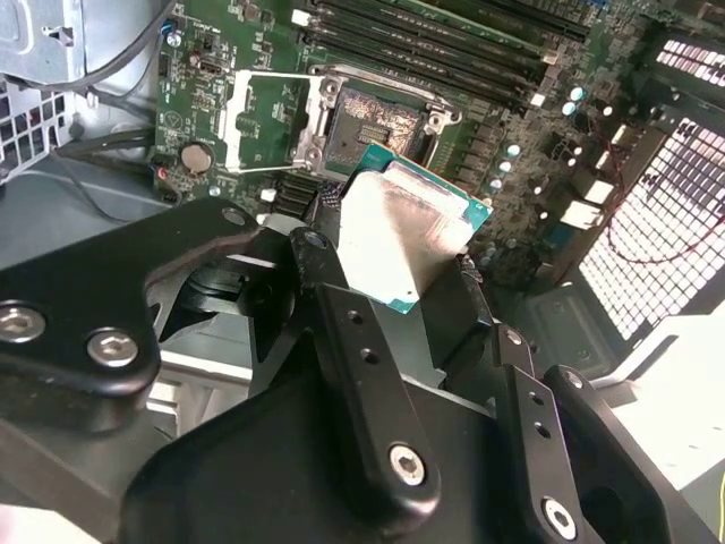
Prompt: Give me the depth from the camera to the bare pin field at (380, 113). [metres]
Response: roughly 0.291m

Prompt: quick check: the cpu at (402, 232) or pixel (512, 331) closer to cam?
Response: pixel (512, 331)

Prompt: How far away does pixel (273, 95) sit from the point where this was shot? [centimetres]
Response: roughly 29.0cm

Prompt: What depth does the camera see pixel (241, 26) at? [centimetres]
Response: roughly 26.7cm

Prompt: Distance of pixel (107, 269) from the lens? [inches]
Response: roughly 2.8in

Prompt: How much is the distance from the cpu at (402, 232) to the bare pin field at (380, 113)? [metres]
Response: roughly 0.172m

